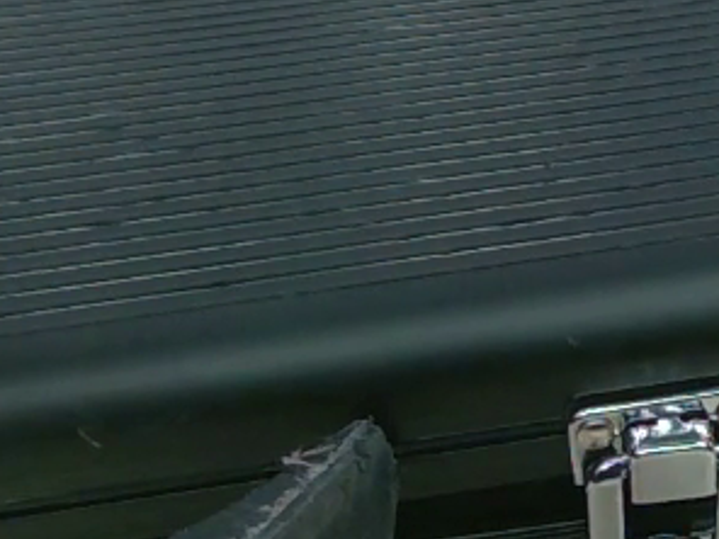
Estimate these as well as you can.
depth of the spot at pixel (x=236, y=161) 0.189 metres, roughly.
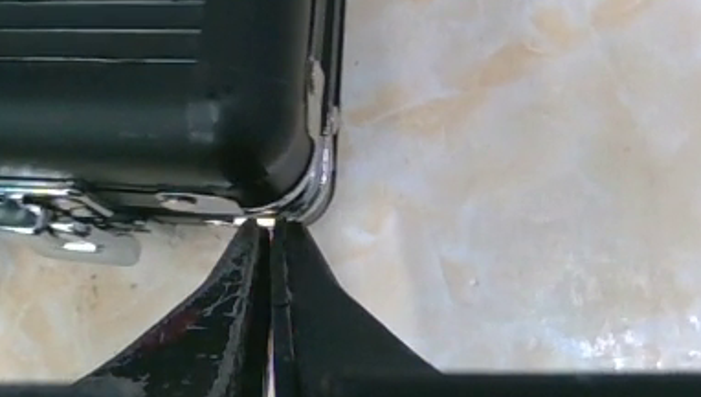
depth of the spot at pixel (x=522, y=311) 0.190 metres, roughly.
